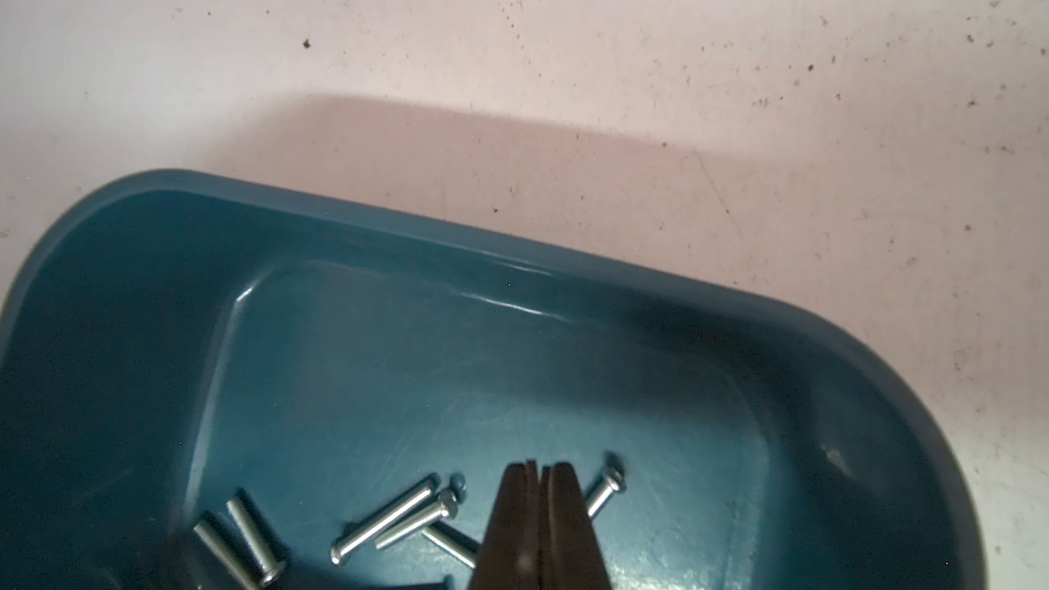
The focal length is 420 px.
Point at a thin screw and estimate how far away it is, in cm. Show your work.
Pixel: (376, 524)
Opposite edges: (331, 558), (437, 478)
Size in the image = sqrt((437 - 331)^2 + (558 - 478)^2) = 133 px
True size ≈ 4.9 cm
Distance = focal length * true size / size in the image = 420 * 4.9 / 133 = 15.5 cm
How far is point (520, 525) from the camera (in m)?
0.074
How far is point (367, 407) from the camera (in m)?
0.166
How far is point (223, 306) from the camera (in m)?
0.177
